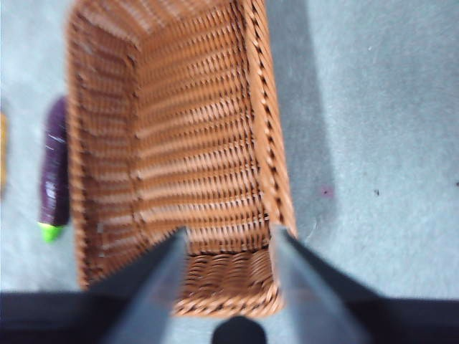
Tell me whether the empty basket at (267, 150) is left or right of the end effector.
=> Right
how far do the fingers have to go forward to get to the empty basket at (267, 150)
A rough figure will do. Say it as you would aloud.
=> Three inches
